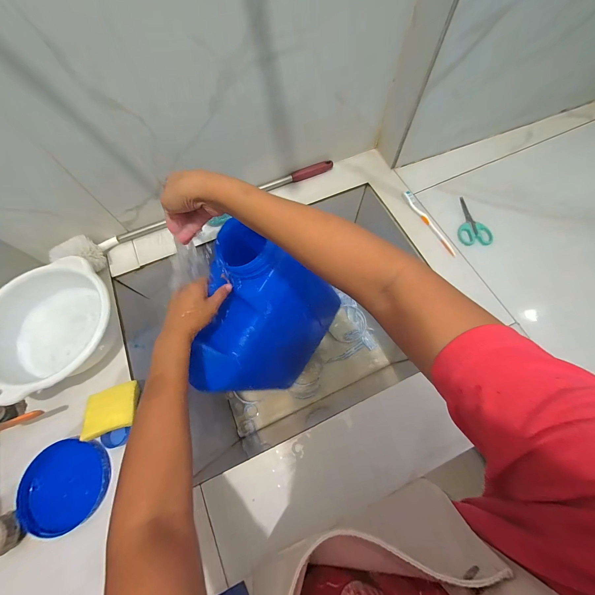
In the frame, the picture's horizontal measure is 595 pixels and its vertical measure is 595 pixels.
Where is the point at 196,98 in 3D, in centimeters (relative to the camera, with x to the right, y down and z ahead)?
(-15.5, -30.5, 40.6)

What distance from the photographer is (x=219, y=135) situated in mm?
462

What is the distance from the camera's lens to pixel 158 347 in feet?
1.18

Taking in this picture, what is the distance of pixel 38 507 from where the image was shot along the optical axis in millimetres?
378

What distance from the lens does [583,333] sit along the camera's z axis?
0.75 metres

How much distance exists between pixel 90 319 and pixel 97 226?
18.6cm

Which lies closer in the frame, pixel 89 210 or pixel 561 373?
pixel 561 373

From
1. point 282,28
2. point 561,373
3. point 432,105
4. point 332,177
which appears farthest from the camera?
point 332,177

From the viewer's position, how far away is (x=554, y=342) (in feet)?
2.72

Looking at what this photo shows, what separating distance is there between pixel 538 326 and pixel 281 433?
2.856 feet

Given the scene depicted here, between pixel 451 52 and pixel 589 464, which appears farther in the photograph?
pixel 451 52

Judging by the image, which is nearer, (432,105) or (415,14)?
(415,14)

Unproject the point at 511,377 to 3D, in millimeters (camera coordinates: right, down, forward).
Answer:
(128, 48, 159)

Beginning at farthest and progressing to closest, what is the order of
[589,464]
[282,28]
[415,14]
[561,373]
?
[415,14]
[282,28]
[561,373]
[589,464]

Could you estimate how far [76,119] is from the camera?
364 mm

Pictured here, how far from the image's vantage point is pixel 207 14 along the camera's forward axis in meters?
0.34

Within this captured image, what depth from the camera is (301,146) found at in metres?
0.56

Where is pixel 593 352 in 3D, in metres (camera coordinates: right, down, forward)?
(0.847, 0.157, 0.758)

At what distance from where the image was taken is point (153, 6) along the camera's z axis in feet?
1.04

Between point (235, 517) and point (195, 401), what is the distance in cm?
41.9

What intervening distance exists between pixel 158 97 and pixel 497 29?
544 millimetres

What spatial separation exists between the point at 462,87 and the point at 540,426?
607mm

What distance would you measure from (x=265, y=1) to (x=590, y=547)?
0.57 metres
